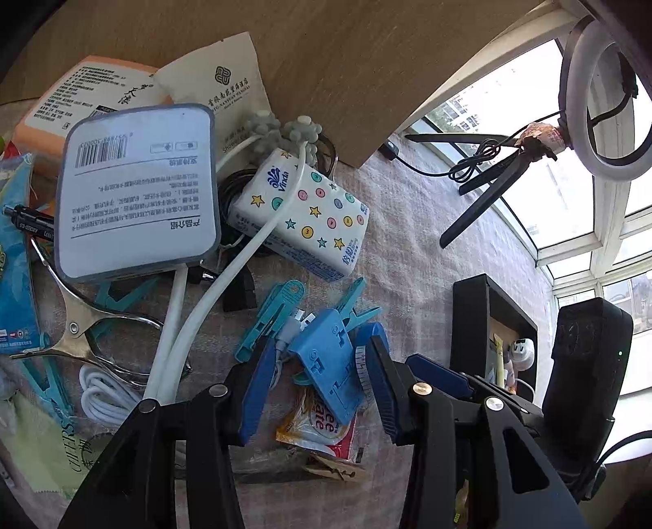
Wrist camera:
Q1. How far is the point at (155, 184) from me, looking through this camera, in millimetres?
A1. 71 millimetres

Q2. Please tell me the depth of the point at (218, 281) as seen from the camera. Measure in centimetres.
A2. 9.9 centimetres

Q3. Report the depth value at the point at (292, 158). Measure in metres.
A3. 0.135 metres

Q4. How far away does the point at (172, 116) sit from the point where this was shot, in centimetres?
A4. 7.2 centimetres

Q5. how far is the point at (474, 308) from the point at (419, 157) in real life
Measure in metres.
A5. 0.222 metres

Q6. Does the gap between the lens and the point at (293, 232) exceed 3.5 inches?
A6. yes

